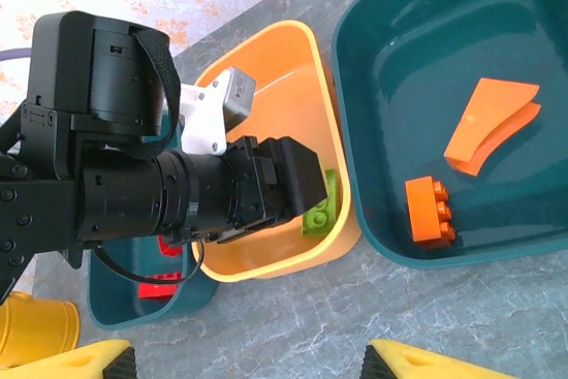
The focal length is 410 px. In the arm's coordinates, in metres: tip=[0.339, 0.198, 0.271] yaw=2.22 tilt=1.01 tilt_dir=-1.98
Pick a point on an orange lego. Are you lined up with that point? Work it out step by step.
Orange lego: at (427, 194)
Where the gripper would land, going straight down: (475, 361)
Gap right in the image ≈ -0.004 m
Gap up in the image ≈ 0.115 m
Image right, in the arm's axes = (cos(yaw), sin(yaw)) = (cos(2.22), sin(2.22)) = (-0.605, 0.797)
Image up, in the arm's axes = (-sin(yaw), cos(yaw)) = (-0.797, -0.605)
Move = gap right × image right + gap up × image up = -0.004 × (-0.605, 0.797) + 0.115 × (-0.797, -0.605) = (-0.089, -0.073) m
New position = tip + move = (0.339, 0.198) + (-0.089, -0.073) = (0.250, 0.125) m
Length of the move = √((-0.089)² + (-0.073)²) = 0.115 m
Lined up (within 0.02 m)? 0.115 ≥ 0.02, so no
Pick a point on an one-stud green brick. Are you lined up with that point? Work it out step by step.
One-stud green brick: at (319, 220)
Where the gripper would land, going straight down: (475, 361)
Gap right in the image ≈ -0.102 m
Gap up in the image ≈ 0.122 m
Image right, in the arm's axes = (cos(yaw), sin(yaw)) = (cos(2.22), sin(2.22)) = (-0.605, 0.797)
Image up, in the arm's axes = (-sin(yaw), cos(yaw)) = (-0.797, -0.605)
Move = gap right × image right + gap up × image up = -0.102 × (-0.605, 0.797) + 0.122 × (-0.797, -0.605) = (-0.036, -0.155) m
New position = tip + move = (0.339, 0.198) + (-0.036, -0.155) = (0.303, 0.043) m
Length of the move = √((-0.036)² + (-0.155)²) = 0.159 m
Lined up (within 0.02 m)? 0.159 ≥ 0.02, so no
